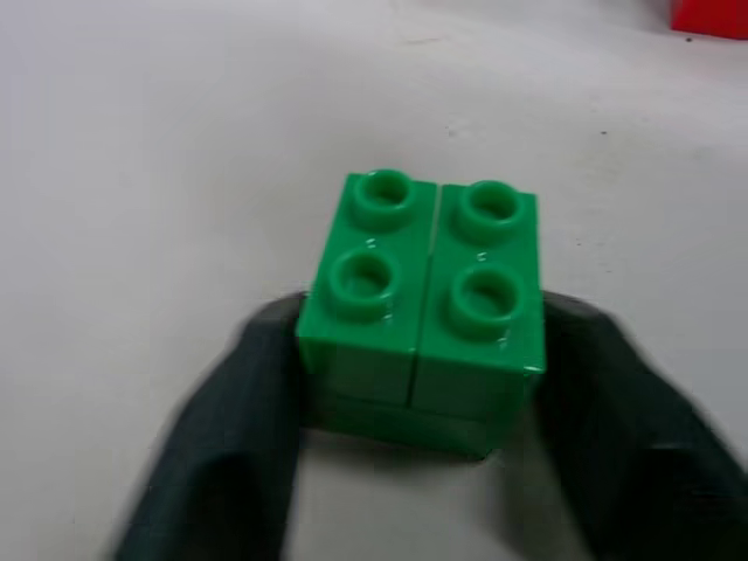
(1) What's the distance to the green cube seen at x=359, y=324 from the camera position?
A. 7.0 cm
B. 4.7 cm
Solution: A
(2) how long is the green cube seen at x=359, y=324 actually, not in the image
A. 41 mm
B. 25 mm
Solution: A
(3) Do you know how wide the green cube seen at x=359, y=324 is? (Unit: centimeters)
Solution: 1.7 cm
